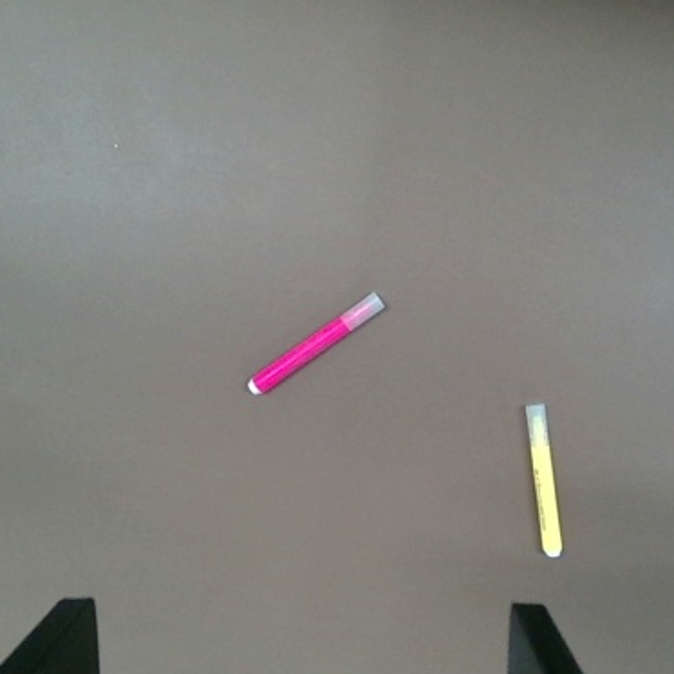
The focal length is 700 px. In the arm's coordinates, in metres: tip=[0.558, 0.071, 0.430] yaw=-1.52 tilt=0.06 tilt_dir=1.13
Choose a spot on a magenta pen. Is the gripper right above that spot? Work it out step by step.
Magenta pen: at (365, 308)
Where the gripper would land: (367, 388)
Offset right in the image ≈ 0.000 m
Offset up in the image ≈ 0.068 m
Image right, in the arm's axes = (cos(yaw), sin(yaw)) = (cos(-1.52), sin(-1.52)) = (0.051, -0.999)
Image up, in the arm's axes = (-sin(yaw), cos(yaw)) = (0.999, 0.051)
Move = offset right · image right + offset up · image up = 0.000 · (0.051, -0.999) + 0.068 · (0.999, 0.051) = (0.068, 0.003) m
Goal = tip + move = (0.558, 0.071) + (0.068, 0.003) = (0.626, 0.074) m
Length of the move = √(0.068² + 0.003²) = 0.068 m
Lined up (within 0.02 m)? 0.068 ≥ 0.02, so no
